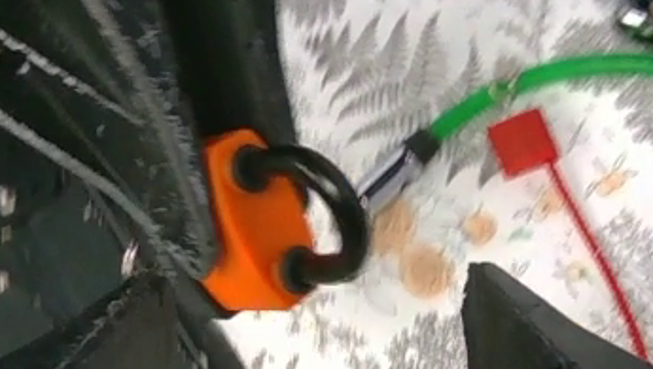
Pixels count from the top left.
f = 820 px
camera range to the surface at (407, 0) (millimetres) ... 531
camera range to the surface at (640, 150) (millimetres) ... 462
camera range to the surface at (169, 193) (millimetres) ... 178
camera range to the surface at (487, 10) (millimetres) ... 515
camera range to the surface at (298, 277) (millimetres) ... 180
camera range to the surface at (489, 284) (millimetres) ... 130
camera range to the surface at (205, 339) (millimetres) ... 484
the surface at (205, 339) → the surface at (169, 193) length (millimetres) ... 320
